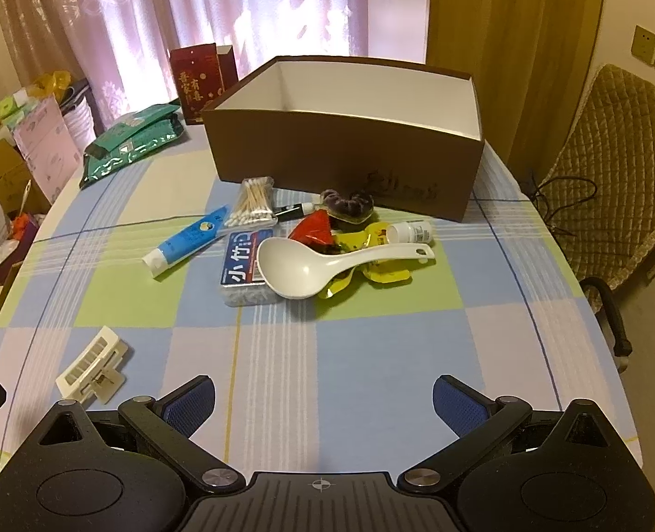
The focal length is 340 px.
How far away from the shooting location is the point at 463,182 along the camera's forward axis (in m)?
0.358

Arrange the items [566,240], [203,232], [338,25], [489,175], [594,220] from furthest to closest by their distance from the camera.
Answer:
[338,25] > [566,240] > [594,220] > [489,175] > [203,232]

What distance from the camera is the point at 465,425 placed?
0.097 meters

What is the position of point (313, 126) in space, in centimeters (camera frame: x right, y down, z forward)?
(-1.5, -15.7, 36.6)

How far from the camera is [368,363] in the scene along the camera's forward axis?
289mm

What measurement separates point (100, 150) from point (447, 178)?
0.617 metres

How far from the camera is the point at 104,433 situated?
70mm

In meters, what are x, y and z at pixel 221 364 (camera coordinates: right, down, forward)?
(-0.096, 0.088, 0.293)

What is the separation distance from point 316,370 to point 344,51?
60.47 inches

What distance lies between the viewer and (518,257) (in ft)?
1.189

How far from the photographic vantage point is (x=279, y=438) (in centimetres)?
24.7

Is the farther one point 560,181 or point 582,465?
point 560,181

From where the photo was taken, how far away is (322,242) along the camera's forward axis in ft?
1.097

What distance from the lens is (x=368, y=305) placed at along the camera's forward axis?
329mm

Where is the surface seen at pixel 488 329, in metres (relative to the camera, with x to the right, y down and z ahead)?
(0.156, 0.059, 0.304)

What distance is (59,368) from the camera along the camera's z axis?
0.285 metres

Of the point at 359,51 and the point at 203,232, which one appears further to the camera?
the point at 359,51

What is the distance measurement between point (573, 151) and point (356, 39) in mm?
1058

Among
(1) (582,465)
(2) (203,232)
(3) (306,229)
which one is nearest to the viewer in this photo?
(1) (582,465)

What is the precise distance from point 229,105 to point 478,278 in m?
0.397

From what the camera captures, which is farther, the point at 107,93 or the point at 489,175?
the point at 107,93

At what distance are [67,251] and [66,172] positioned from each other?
106.4 cm

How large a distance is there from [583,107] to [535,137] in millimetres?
203
